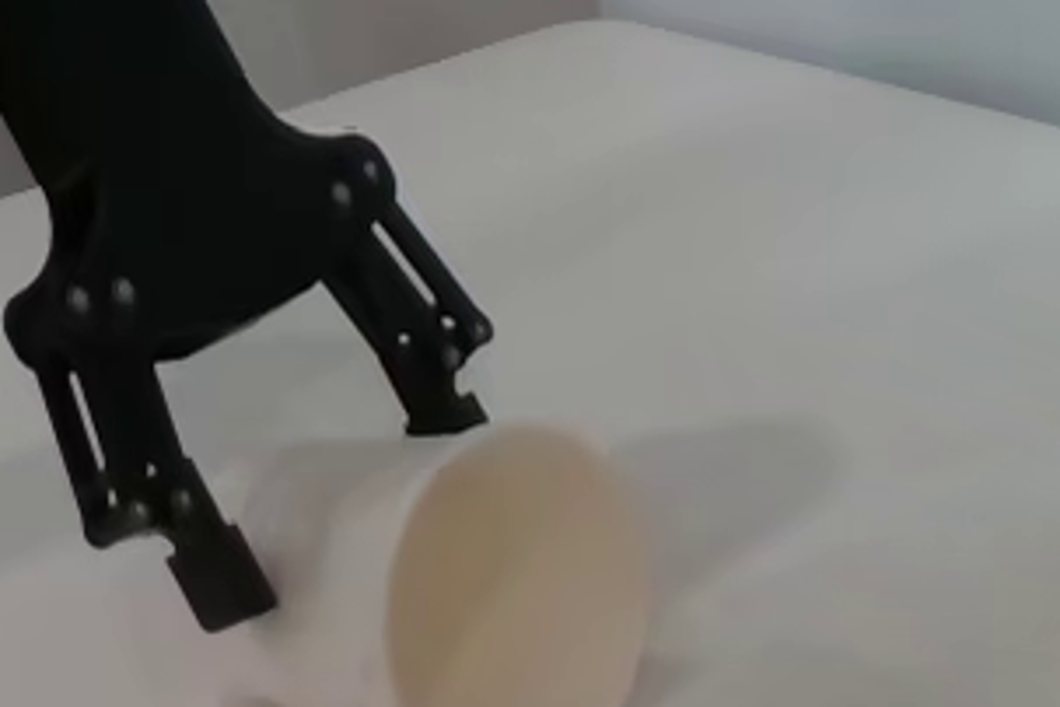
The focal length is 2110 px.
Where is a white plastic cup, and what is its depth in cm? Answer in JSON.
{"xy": [463, 624], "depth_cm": 40.3}
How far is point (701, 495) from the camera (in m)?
0.50
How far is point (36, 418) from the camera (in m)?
0.62
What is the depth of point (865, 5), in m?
0.75
